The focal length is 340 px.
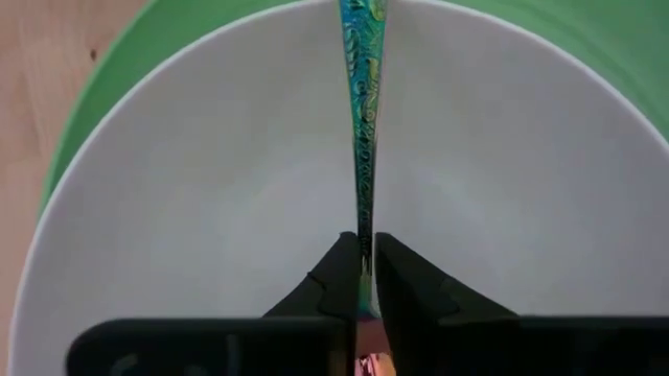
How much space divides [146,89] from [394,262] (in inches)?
3.16

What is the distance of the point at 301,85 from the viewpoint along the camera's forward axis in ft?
0.35

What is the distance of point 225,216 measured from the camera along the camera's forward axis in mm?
118

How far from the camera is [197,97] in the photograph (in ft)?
0.32

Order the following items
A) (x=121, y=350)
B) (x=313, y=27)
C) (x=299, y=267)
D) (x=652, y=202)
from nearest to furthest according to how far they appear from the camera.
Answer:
(x=121, y=350), (x=652, y=202), (x=313, y=27), (x=299, y=267)

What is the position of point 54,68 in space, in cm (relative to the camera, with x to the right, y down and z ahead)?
(-14.4, -6.3, 17.1)

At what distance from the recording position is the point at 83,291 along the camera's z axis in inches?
3.43

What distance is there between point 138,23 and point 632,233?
0.17 meters

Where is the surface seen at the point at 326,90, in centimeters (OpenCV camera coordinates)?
(-0.3, -3.3, 11.0)

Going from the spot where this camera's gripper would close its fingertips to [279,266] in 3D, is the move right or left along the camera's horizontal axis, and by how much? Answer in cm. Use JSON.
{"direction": "left", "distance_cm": 3.1}

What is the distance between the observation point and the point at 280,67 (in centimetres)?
10.3

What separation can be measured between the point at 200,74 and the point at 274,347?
85mm

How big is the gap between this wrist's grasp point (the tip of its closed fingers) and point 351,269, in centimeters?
3.2

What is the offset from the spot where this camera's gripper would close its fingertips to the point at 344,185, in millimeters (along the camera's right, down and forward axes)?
(-8, -21, 13)

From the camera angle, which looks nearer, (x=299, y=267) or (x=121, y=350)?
(x=121, y=350)

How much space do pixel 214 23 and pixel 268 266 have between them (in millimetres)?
101

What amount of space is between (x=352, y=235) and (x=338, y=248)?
0.039 ft

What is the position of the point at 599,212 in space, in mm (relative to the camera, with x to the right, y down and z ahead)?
(67, 5, 85)

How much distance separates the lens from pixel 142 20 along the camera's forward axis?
128mm

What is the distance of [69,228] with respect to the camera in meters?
0.09

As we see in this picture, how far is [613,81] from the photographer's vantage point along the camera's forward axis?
13.5 cm

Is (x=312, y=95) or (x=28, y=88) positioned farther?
(x=28, y=88)

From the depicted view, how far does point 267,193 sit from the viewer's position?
122mm

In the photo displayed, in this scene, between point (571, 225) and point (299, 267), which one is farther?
point (299, 267)

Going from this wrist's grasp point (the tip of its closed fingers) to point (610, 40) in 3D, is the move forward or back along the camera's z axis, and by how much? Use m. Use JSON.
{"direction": "forward", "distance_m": 0.023}

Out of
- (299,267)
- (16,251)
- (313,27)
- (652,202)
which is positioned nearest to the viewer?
(652,202)

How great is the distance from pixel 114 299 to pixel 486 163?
0.384 feet
